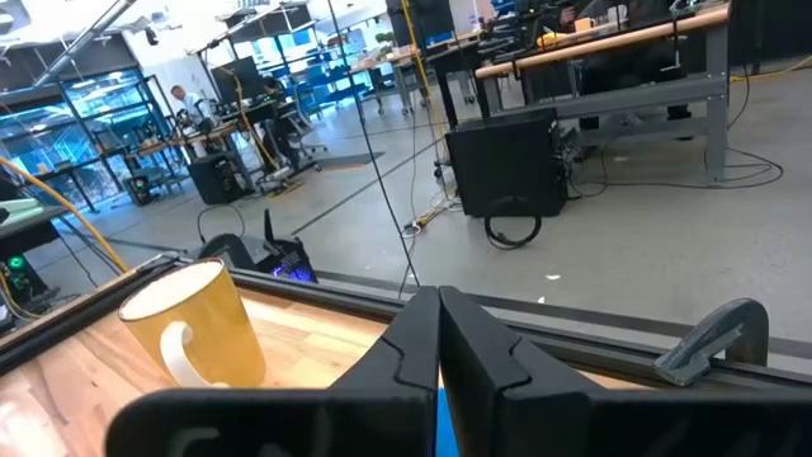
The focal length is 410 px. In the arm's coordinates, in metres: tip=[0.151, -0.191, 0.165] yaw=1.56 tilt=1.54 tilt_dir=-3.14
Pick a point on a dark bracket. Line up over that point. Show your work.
Dark bracket: at (731, 331)
Where the gripper would land: below the image
Gap right in the image ~ 0.171 m
Gap up in the image ~ 0.133 m
Image right, in the arm's axes = (cos(yaw), sin(yaw)) = (cos(1.56), sin(1.56)) = (0.011, 1.000)
Image up, in the arm's axes = (-sin(yaw), cos(yaw)) = (-1.000, 0.011)
Move = gap right * image right + gap up * image up = 0.171 * (0.011, 1.000) + 0.133 * (-1.000, 0.011) = (-0.131, 0.172) m
New position = tip + move = (0.151, -0.191) + (-0.131, 0.172) = (0.020, -0.019) m
Length of the move = sqrt((-0.131)**2 + 0.172**2) = 0.216 m
Lined up already (within 0.02 m)? 0.216 >= 0.02, so no
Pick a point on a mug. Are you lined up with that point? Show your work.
Mug: at (184, 316)
Where the gripper would land: below the image
Gap right in the image ~ -0.226 m
Gap up in the image ~ 0.195 m
Image right, in the arm's axes = (cos(yaw), sin(yaw)) = (cos(1.56), sin(1.56)) = (0.011, 1.000)
Image up, in the arm's axes = (-sin(yaw), cos(yaw)) = (-1.000, 0.011)
Move = gap right * image right + gap up * image up = -0.226 * (0.011, 1.000) + 0.195 * (-1.000, 0.011) = (-0.197, -0.224) m
New position = tip + move = (0.151, -0.191) + (-0.197, -0.224) = (-0.046, -0.415) m
Length of the move = sqrt((-0.197)**2 + (-0.224)**2) = 0.298 m
Lined up (within 0.02 m)? 0.298 >= 0.02, so no
